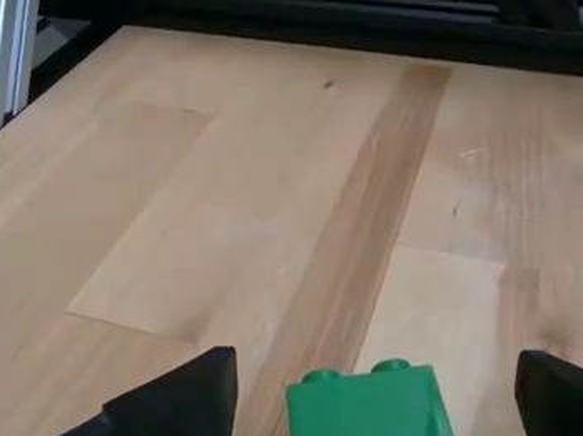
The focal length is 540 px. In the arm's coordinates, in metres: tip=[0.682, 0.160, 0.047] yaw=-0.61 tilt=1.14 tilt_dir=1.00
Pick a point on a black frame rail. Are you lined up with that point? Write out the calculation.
Black frame rail: pixel (466, 12)
Where the gripper would land, going straight down: (387, 384)
Offset right in the picture ≈ 0.050 m
Offset up in the picture ≈ 0.204 m
Picture right, in the arm's axes = (cos(yaw), sin(yaw)) = (cos(-0.61), sin(-0.61)) = (0.820, -0.573)
Picture up, in the arm's axes = (-sin(yaw), cos(yaw)) = (0.573, 0.820)
Move = offset right · picture right + offset up · picture up = 0.050 · (0.820, -0.573) + 0.204 · (0.573, 0.820) = (0.158, 0.139) m
Target = tip + move = (0.682, 0.160) + (0.158, 0.139) = (0.840, 0.299) m
Distance to move = √(0.158² + 0.139²) = 0.210 m
Lined up (within 0.02 m)? 0.210 ≥ 0.02, so no
